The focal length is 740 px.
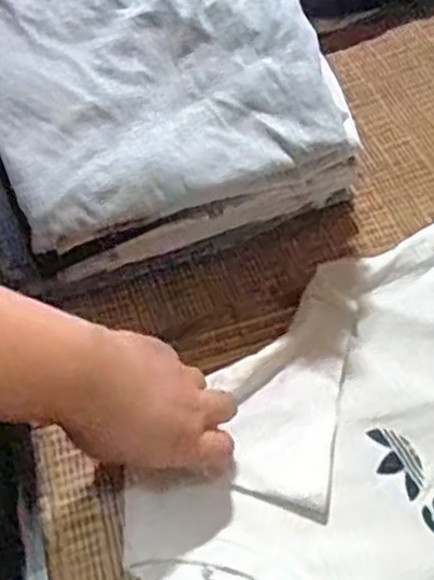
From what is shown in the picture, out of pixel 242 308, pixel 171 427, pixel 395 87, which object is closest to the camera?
pixel 171 427

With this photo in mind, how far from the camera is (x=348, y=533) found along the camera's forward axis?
1.657 feet

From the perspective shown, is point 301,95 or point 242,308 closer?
point 301,95

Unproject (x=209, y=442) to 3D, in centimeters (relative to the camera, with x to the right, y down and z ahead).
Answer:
(-0.6, 8.7, 46.1)

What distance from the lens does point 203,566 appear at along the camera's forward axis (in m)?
0.478

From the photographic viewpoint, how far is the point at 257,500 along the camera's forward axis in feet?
1.649

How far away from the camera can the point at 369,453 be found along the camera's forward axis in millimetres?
528

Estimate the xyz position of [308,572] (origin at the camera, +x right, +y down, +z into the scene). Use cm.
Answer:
(5.3, 16.5, 49.0)

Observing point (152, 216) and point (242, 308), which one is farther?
point (242, 308)

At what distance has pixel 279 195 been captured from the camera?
529mm

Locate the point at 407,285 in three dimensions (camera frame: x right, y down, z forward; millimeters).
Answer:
(142, -7, 576)

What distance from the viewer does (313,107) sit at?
46.6 cm

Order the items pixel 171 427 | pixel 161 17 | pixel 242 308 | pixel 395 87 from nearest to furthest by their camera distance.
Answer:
1. pixel 171 427
2. pixel 161 17
3. pixel 242 308
4. pixel 395 87

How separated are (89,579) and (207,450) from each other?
0.100m

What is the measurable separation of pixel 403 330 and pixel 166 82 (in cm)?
24.9

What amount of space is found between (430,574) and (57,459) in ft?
0.780

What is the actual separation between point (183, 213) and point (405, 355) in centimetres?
19.3

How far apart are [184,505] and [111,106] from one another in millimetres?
254

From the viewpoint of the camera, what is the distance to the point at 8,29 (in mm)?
457

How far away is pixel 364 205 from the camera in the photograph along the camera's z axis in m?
0.608

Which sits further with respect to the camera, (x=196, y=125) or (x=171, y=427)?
(x=196, y=125)

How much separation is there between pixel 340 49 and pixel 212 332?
0.313 metres

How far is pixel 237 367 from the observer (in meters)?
0.529
